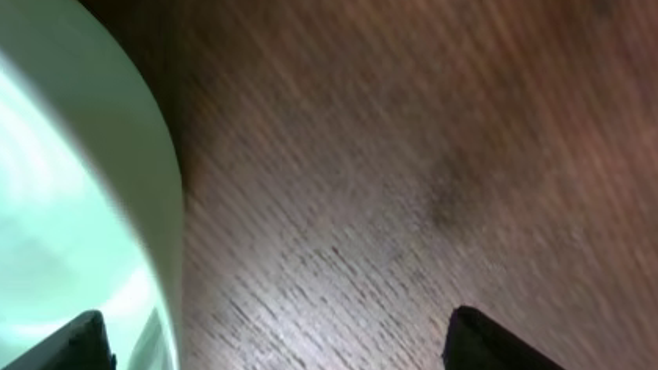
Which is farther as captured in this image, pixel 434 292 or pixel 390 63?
pixel 434 292

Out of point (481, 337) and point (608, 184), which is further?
point (608, 184)

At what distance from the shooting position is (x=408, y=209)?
4.30 inches

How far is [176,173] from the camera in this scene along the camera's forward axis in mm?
103

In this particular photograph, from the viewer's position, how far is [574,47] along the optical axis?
0.093m

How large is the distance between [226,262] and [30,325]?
5.5 cm

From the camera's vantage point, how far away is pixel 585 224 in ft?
0.362

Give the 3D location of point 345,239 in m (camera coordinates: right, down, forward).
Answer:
(0.003, 0.012, 0.113)

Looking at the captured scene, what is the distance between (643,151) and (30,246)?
13.1cm

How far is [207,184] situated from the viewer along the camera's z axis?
0.107 m

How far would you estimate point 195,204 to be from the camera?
0.360 feet

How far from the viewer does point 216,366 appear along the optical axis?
5.18 inches

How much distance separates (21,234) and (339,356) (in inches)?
3.19

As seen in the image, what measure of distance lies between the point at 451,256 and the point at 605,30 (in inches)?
2.08

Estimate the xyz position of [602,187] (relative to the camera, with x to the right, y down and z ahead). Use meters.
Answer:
(0.054, 0.000, 0.106)

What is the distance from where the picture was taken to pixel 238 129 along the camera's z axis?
0.332 feet

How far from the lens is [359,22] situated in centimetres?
9.2

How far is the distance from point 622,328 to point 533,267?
27mm

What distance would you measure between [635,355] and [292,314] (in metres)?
0.080

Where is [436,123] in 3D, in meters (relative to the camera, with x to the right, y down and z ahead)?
(0.020, -0.012, 0.100)
